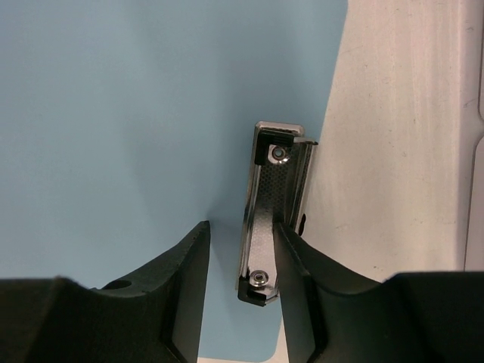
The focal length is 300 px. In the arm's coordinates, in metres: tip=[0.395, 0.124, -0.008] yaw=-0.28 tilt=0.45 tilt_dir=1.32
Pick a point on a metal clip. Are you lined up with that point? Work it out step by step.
Metal clip: pixel (277, 208)
Spot straight below the gripper: (241, 230)
Error right in the picture ≈ 0.017 m
Error up in the picture ≈ 0.015 m
Picture right, in the arm's axes = (cos(yaw), sin(yaw)) = (cos(-0.28), sin(-0.28)) = (0.961, -0.276)
Picture up, in the arm's axes = (-sin(yaw), cos(yaw)) = (0.276, 0.961)
Move = error right × picture right + error up × picture up = 0.017 × (0.961, -0.276) + 0.015 × (0.276, 0.961) = (0.020, 0.010) m
Target = tip + move = (0.395, 0.124) + (0.020, 0.010) = (0.415, 0.134) m
Distance to move = √(0.020² + 0.010²) = 0.022 m
Lined up (within 0.02 m)? 0.022 ≥ 0.02, so no
